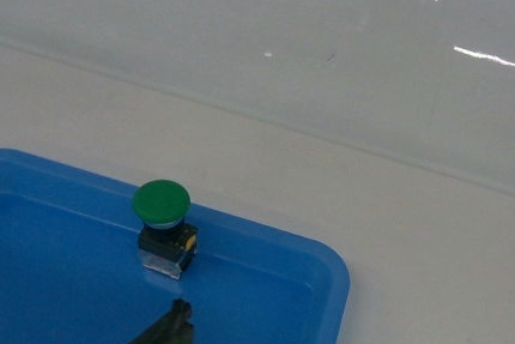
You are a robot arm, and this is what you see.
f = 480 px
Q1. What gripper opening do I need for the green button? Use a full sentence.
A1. Edge to edge, the green button spans 0.037 m.

